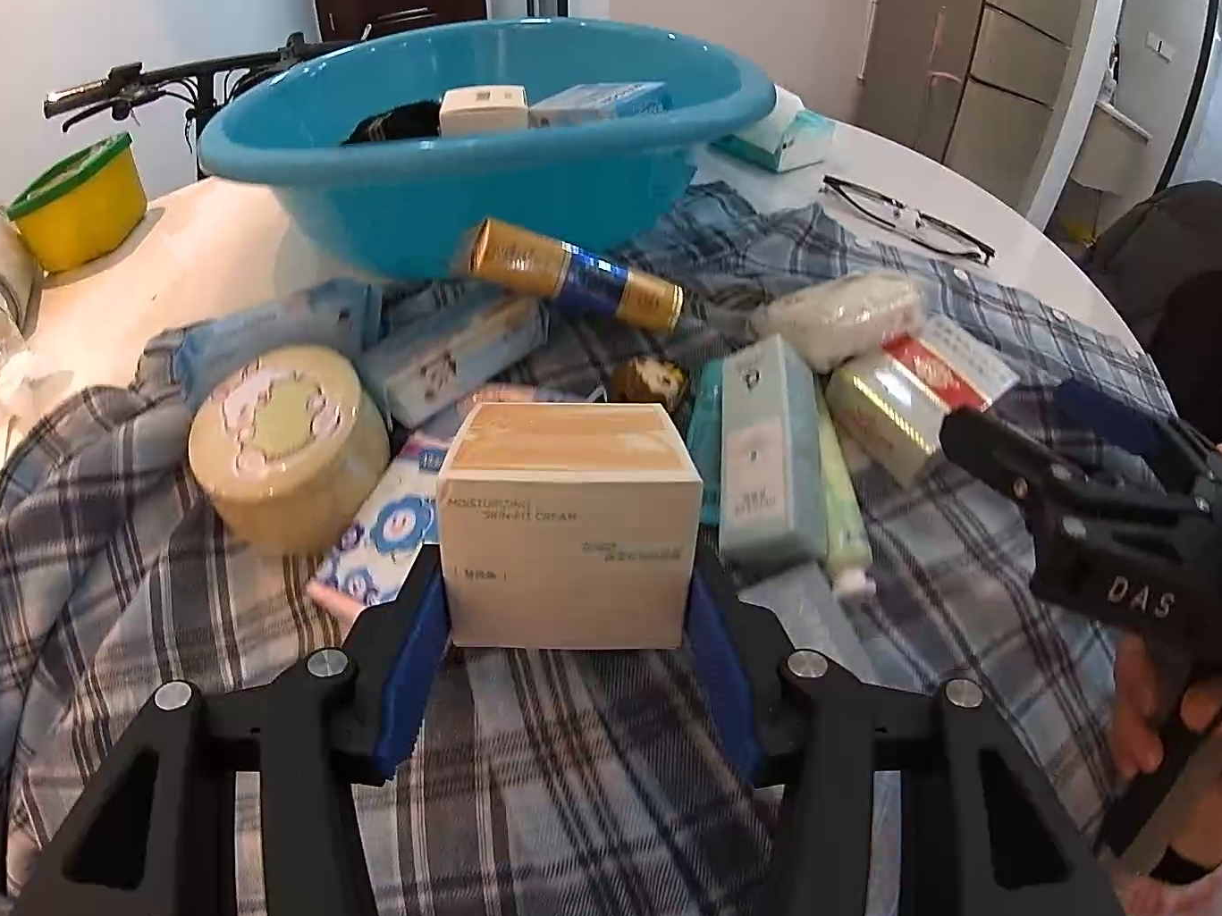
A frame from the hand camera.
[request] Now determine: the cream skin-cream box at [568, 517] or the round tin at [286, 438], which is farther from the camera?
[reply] The round tin
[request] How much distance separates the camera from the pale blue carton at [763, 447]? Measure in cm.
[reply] 17 centimeters
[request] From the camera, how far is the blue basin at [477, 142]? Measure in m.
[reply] 0.17 meters
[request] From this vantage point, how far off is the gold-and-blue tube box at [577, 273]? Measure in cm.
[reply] 20 centimeters
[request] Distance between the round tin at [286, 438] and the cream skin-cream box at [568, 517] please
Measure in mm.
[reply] 108 millimeters
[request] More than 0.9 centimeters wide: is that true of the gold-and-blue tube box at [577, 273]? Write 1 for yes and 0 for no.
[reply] 1
